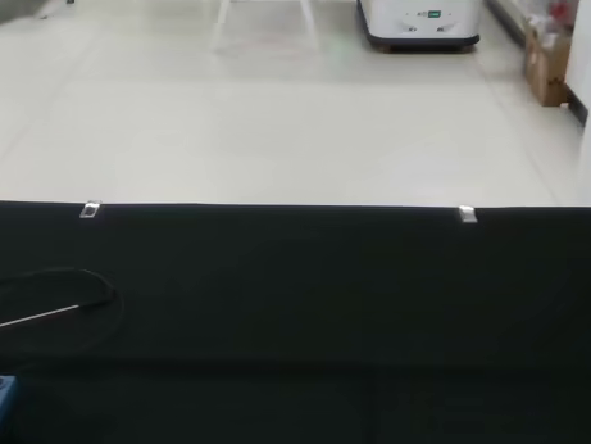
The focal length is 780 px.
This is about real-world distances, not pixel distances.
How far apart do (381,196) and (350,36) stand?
1.876 metres

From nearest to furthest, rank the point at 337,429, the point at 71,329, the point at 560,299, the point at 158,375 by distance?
the point at 337,429, the point at 158,375, the point at 71,329, the point at 560,299

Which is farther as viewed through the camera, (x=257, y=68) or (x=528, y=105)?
(x=257, y=68)

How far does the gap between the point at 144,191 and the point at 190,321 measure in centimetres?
181.8

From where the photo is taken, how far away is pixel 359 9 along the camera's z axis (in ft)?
15.244

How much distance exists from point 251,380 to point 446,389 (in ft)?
0.610

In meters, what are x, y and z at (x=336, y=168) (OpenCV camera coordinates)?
(0.147, -0.191, 2.818)

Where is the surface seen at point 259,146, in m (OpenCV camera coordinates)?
(-0.135, -0.283, 2.958)

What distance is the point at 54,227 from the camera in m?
1.009

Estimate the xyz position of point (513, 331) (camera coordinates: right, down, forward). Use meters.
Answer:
(0.229, 0.116, 0.826)

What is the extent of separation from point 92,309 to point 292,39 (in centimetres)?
353.4

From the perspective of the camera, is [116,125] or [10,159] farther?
[116,125]

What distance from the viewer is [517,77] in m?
3.774

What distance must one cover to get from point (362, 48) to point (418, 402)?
356.8cm

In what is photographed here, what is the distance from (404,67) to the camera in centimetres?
385.2

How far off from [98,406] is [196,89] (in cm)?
288.6

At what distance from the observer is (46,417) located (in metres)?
0.702

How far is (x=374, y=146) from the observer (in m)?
3.003

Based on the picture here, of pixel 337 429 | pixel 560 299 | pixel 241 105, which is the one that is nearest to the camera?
pixel 337 429

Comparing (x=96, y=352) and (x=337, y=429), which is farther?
(x=96, y=352)

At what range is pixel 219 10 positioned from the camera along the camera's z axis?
4445 mm

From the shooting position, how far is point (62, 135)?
298.2cm

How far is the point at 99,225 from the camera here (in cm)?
101.7
